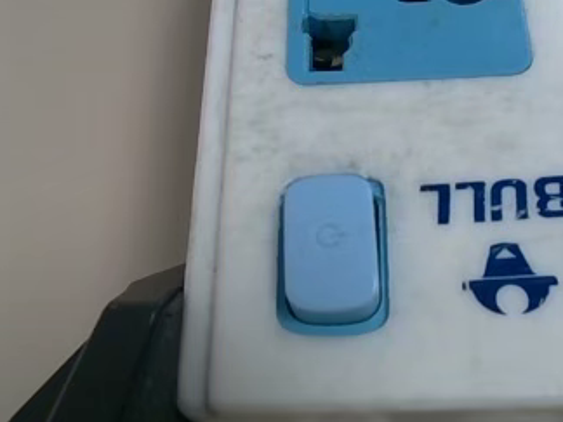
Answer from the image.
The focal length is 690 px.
Straight-line distance, the blue switch located at (x=331, y=250) to the spot at (x=400, y=412): 1.9 cm.
The distance between the camera and the spot at (x=431, y=209) comes out to 8.2 cm.
The depth of the blue switch located at (x=331, y=250) is 7.8 cm.
The camera depth at the spot at (x=292, y=178) is 8.6 cm.
Measured from the camera, the spot at (x=225, y=322) is 7.9 cm away.
From the viewpoint of this photo, the spot at (x=400, y=412) is 7.2 cm away.
The estimated depth of the spot at (x=558, y=70) from the camera is 8.9 cm.
The Euclidean distance from the spot at (x=558, y=70) to the spot at (x=292, y=178) measures 3.8 cm.
